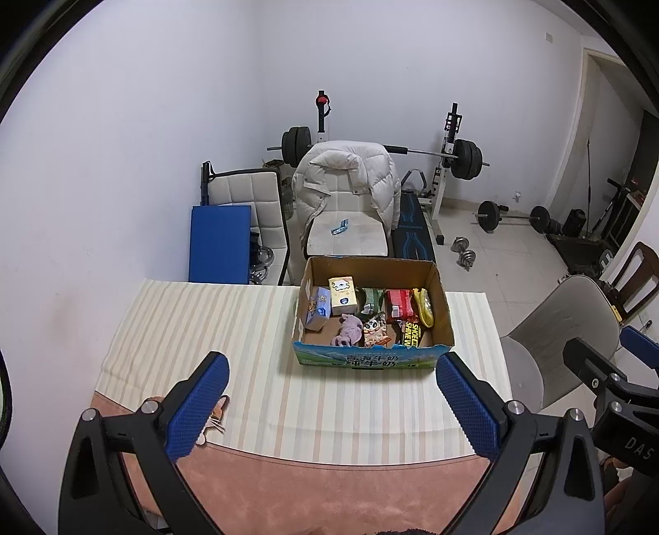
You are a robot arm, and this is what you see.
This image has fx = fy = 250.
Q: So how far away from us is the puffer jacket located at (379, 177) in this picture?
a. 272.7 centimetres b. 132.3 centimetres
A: b
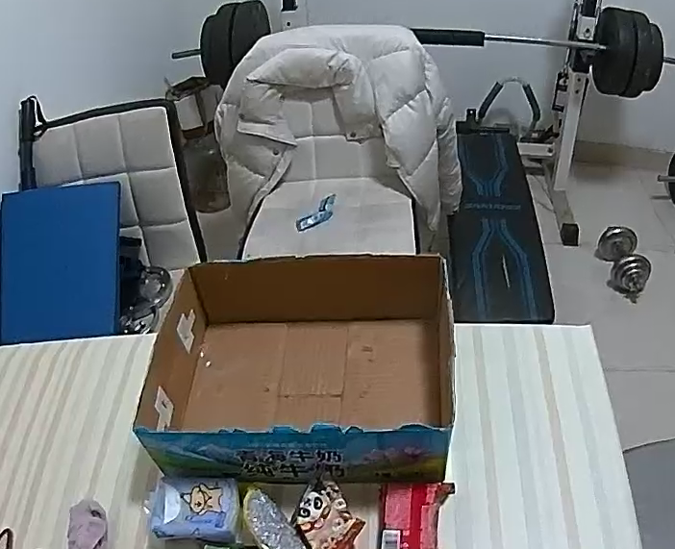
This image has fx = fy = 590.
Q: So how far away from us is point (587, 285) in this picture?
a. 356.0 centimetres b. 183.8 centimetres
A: b
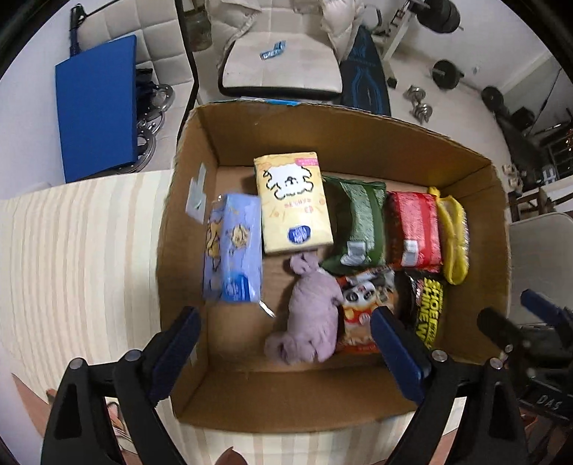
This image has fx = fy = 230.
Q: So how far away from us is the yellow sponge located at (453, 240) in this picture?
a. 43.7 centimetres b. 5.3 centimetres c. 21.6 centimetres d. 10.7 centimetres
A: c
